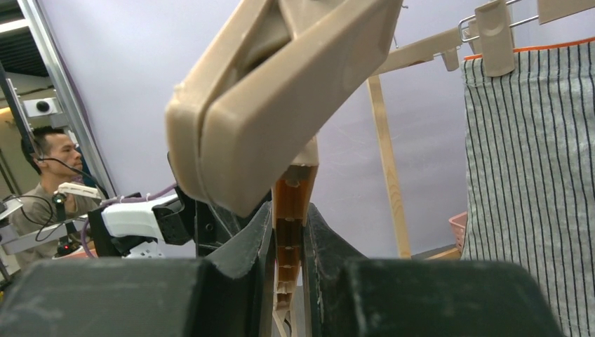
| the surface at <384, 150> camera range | 62.8 cm |
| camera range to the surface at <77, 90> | 70.2 cm |
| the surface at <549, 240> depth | 27.6 cm |
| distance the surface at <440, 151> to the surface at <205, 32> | 65.5 cm |
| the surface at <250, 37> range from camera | 6.6 cm |
